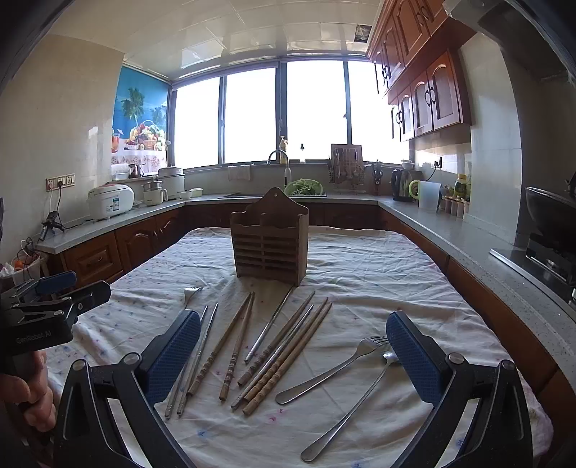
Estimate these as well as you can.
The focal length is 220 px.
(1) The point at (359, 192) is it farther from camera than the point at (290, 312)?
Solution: yes
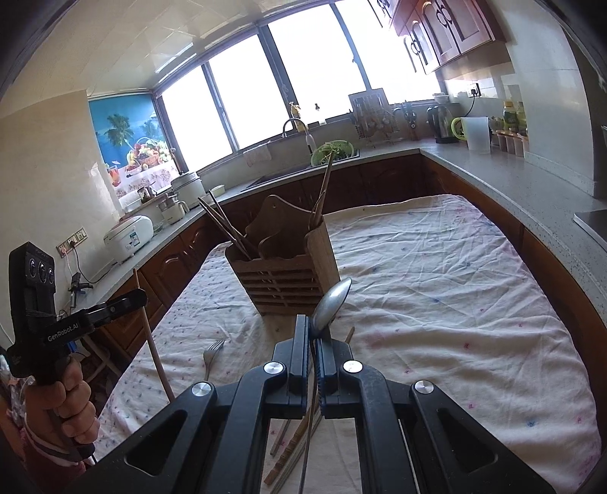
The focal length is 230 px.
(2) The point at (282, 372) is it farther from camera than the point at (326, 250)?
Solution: no
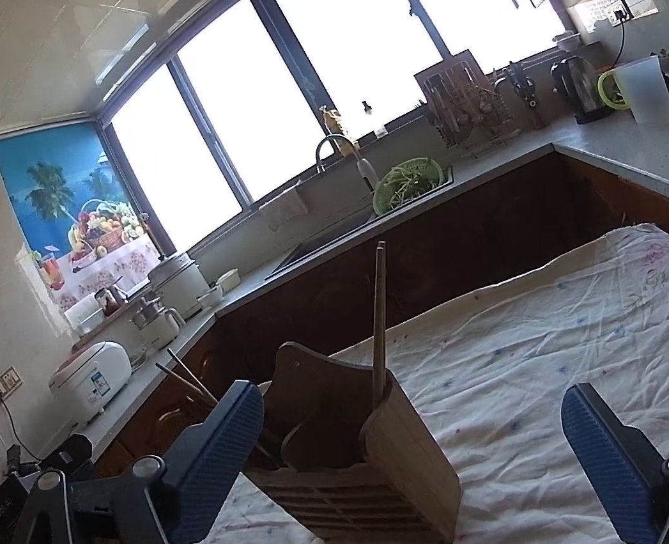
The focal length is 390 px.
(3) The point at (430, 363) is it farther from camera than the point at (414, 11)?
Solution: no
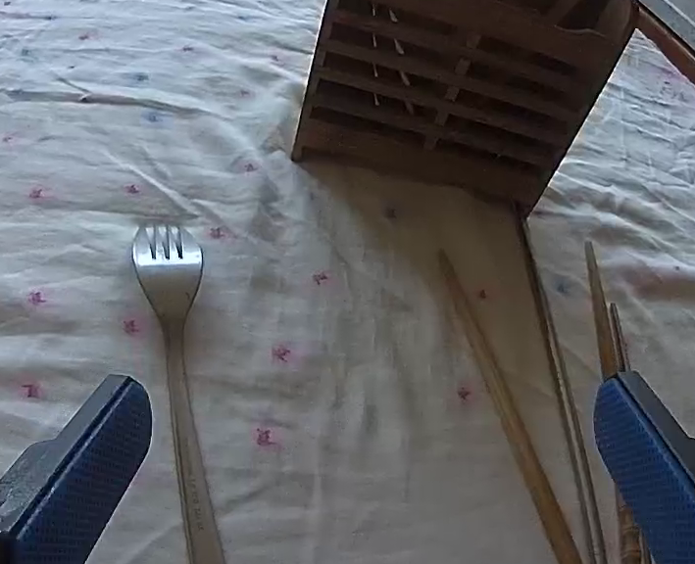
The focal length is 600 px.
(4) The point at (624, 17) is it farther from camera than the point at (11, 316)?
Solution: yes
